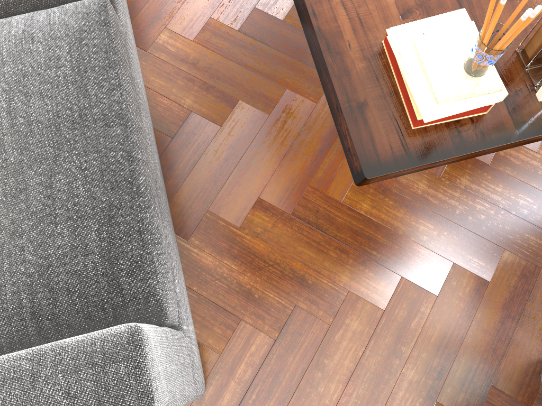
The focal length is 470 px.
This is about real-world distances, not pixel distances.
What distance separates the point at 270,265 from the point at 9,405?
2.97 ft

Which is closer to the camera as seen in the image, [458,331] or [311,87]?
[458,331]

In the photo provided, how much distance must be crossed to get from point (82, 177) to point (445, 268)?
47.6 inches

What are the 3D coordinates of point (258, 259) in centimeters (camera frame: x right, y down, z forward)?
(-5, 16, 164)

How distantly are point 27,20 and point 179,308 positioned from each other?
104cm

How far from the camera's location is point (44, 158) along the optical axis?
52.6 inches

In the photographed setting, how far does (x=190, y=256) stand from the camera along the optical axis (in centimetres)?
164

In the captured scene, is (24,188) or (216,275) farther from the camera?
(216,275)

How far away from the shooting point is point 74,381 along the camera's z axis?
91 centimetres

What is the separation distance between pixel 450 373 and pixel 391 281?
0.34 meters

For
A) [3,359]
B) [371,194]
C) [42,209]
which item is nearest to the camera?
[3,359]

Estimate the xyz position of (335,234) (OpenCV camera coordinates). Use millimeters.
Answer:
(228, 75, 1664)

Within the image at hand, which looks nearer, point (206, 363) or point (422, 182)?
point (206, 363)

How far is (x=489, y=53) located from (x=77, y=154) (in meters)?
1.08

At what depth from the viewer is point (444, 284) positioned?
1.61 meters

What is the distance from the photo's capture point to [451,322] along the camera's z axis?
157 cm

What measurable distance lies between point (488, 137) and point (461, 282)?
2.62ft

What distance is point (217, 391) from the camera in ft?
4.97

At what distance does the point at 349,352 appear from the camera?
5.07ft

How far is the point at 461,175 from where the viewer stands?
1.72m

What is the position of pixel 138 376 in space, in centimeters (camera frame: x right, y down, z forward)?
(-26, 32, 92)

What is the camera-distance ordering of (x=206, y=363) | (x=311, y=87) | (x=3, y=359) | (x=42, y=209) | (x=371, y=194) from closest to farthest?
(x=3, y=359) → (x=42, y=209) → (x=206, y=363) → (x=371, y=194) → (x=311, y=87)

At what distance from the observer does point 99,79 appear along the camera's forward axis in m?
1.43
